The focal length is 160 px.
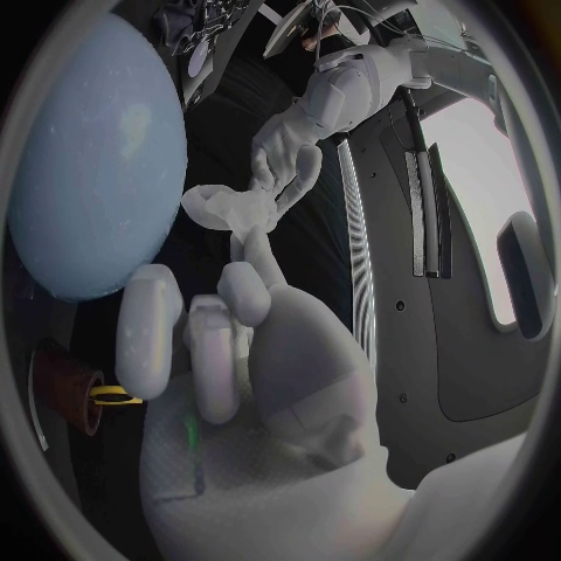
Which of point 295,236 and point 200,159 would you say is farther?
point 295,236

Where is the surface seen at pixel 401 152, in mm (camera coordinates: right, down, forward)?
(1576, -1288, 1345)

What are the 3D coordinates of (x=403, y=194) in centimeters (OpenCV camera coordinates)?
(138.4, -74.5, 127.2)

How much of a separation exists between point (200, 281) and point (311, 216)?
3.323ft

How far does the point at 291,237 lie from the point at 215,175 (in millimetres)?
580

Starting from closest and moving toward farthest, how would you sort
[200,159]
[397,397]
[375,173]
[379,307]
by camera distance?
[200,159], [397,397], [379,307], [375,173]

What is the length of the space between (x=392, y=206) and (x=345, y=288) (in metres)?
0.93

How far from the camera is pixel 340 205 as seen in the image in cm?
179.7

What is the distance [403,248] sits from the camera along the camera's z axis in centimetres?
119.1

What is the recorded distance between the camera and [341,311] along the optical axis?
4.352ft

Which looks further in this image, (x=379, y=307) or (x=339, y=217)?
(x=339, y=217)

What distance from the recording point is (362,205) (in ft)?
5.59

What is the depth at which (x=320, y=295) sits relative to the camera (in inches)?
45.68

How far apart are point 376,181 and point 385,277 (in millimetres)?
1049

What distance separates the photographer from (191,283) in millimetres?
580

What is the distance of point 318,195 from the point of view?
144.7 centimetres

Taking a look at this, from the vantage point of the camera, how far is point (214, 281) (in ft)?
2.12

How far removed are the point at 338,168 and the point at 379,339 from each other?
201.2 cm

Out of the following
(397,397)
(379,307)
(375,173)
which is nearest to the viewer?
(397,397)

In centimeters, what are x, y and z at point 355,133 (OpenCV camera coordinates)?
(139.5, -205.2, 207.9)

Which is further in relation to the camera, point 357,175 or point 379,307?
point 357,175

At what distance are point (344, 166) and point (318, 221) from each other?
147.3 centimetres

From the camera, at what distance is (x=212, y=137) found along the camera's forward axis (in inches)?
29.77
